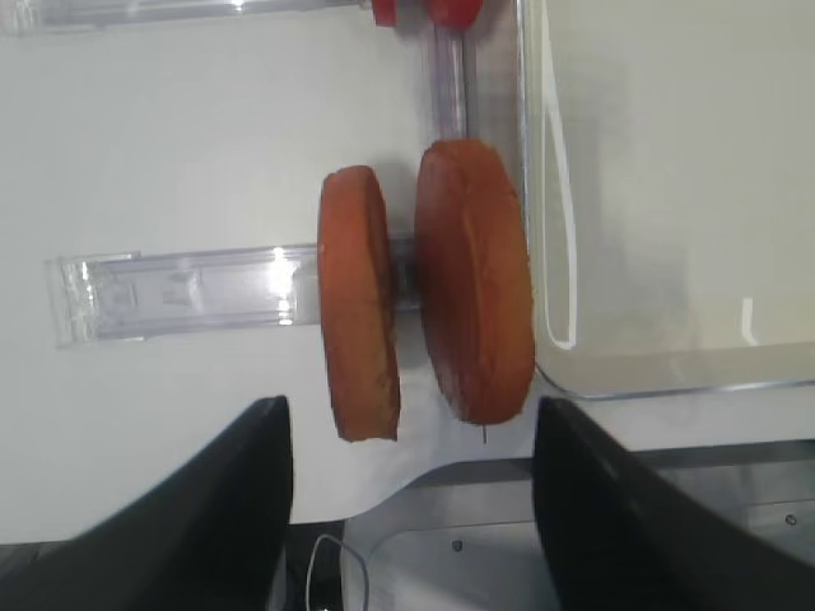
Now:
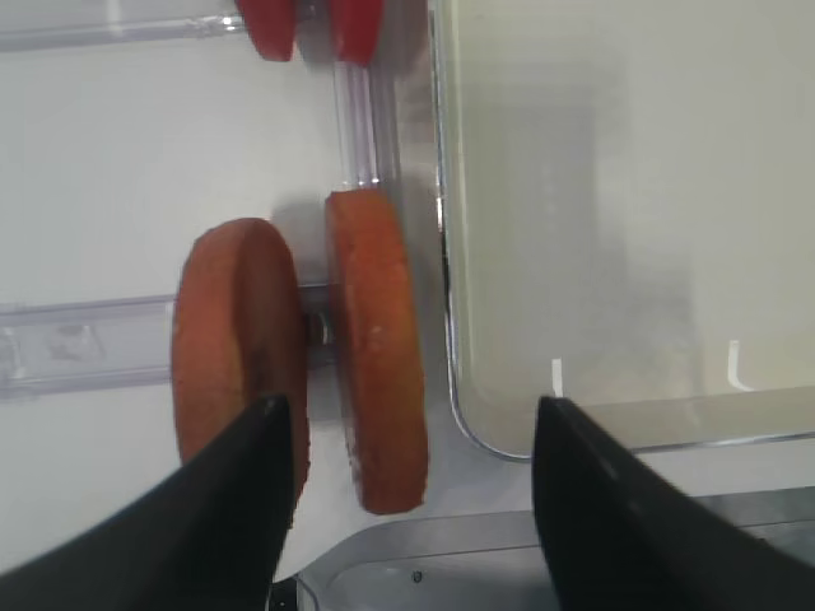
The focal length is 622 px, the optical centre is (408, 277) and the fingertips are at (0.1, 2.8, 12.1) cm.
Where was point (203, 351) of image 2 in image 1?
[345, 268]
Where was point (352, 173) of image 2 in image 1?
[437, 133]
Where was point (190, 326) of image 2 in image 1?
[333, 246]
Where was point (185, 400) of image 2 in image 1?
[331, 308]
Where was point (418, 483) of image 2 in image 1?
[524, 387]
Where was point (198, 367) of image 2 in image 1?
[341, 281]
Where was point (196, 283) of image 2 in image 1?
[334, 211]
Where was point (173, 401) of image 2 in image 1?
[320, 310]
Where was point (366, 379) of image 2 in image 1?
[485, 291]
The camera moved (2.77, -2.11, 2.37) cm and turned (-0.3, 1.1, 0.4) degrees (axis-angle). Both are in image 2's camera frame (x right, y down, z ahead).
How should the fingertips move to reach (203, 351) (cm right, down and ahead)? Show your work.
Same point in image 1: (345, 268)
Lens distortion: small
Corrected for the turn = (345, 268) rotated by (0.3, -1.1, -0.4) degrees = (333, 265)
Disparity in x = 333 - 203 = 130 px
Pixels from centre = 333 - 408 = -75 px
Depth = (focal length * move right - pixels from centre * move ahead) / disparity = (622 * 2.77 - (-75) * 2.37) / 130 = (1722.94 - (-177.75)) / 130 = 1900.69 / 130 = 14.6 cm
Right of the camera = (x - centre x) * depth / focal length = (203 - 408) * 14.6 / 622 = -4.8 cm
Down from the camera = (y - centre y) * depth / focal length = (351 - 277) * 14.6 / 622 = 1.7 cm
Offset = (right, down, depth) - fingertips = (-4.8, 1.7, 14.6) - (0.1, 2.8, 12.1) = (-4.9, -1.1, 2.5) cm
Between the fingers? no
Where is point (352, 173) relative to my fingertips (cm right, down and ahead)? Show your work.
Same point in image 1: (437, 133)
Lens distortion: small
Corrected for the turn = (437, 133) rotated by (0.3, -1.1, -0.4) degrees = (424, 130)
Disparity in x = 424 - 352 = 72 px
Pixels from centre = 424 - 408 = 16 px
Depth = (focal length * move right - pixels from centre * move ahead) / disparity = (622 * 2.77 - 16 * 2.37) / 72 = (1722.94 - 37.92) / 72 = 1685.02 / 72 = 23.4 cm
Right of the camera = (x - centre x) * depth / focal length = (352 - 408) * 23.4 / 622 = -2.1 cm
Down from the camera = (y - centre y) * depth / focal length = (173 - 277) * 23.4 / 622 = -3.9 cm
Offset = (right, down, depth) - fingertips = (-2.1, -3.9, 23.4) - (0.1, 2.8, 12.1) = (-2.2, -6.7, 11.3) cm
Between the fingers? no
